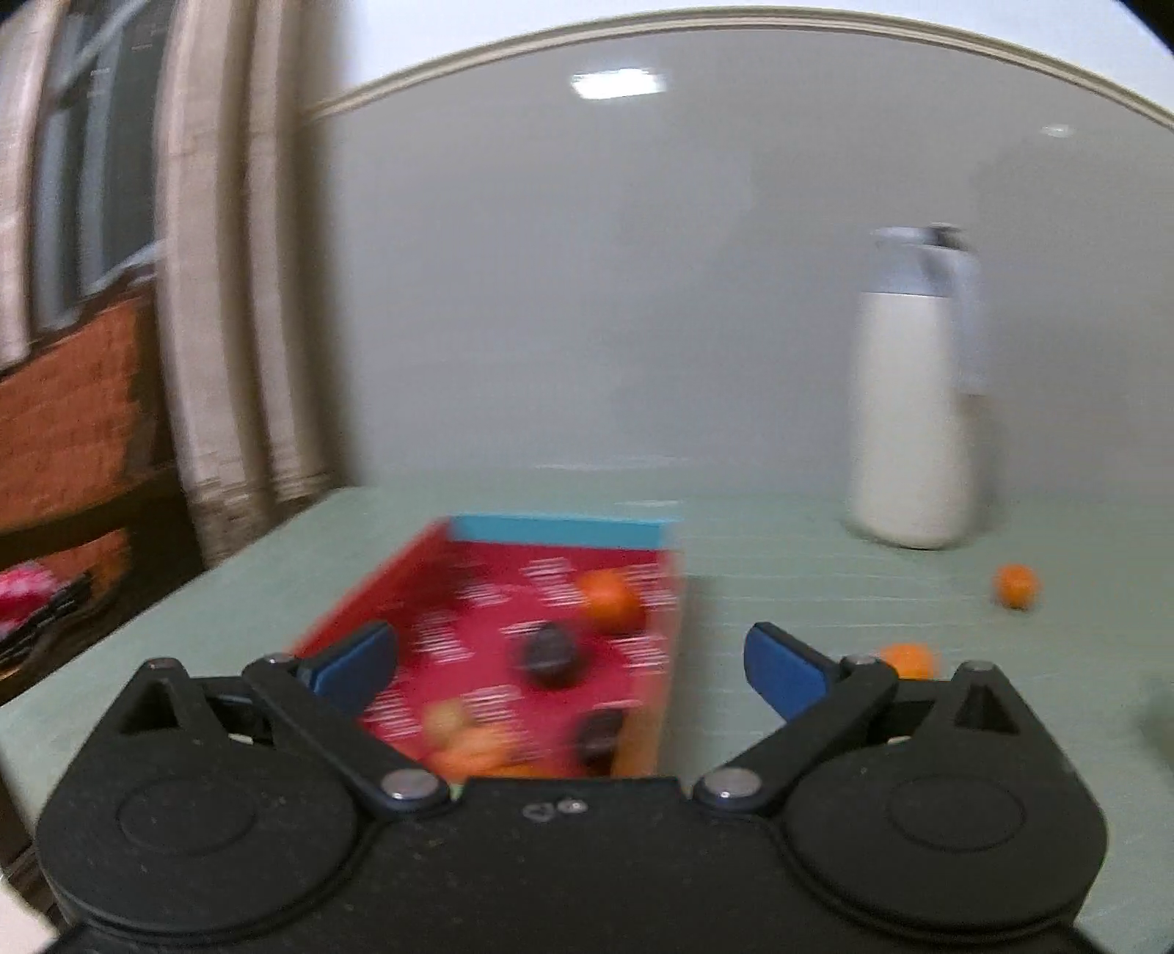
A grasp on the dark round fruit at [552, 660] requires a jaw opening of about 0.03 m.
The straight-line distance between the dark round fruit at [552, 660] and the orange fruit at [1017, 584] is 0.32 m.
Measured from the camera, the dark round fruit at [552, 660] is 0.28 m away.
